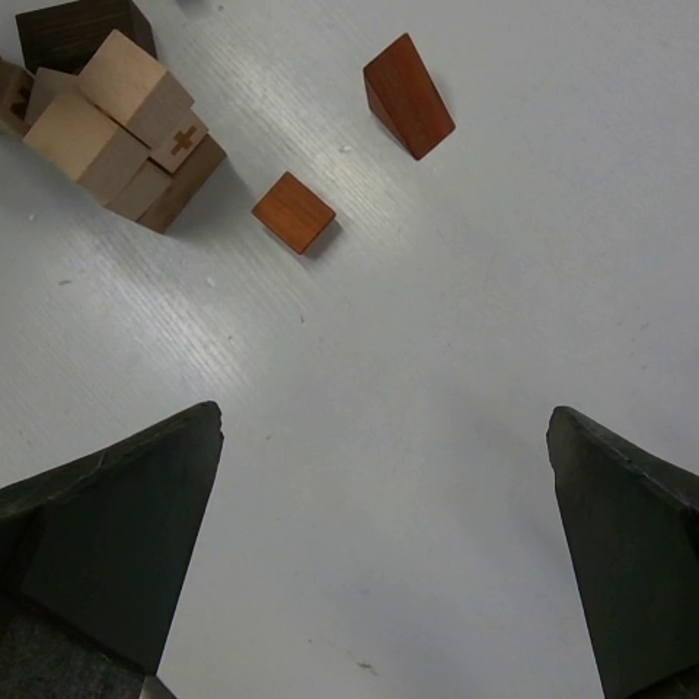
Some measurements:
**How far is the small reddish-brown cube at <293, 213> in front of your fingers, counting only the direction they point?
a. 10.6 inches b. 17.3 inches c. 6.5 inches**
c.

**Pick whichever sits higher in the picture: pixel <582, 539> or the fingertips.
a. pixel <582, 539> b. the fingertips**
b.

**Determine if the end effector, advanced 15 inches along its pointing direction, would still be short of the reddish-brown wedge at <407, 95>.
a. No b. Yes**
a.

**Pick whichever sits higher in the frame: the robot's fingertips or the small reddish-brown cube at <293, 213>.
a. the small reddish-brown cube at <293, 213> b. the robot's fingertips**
a.

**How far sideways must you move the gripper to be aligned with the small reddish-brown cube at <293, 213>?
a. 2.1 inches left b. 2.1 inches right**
a.

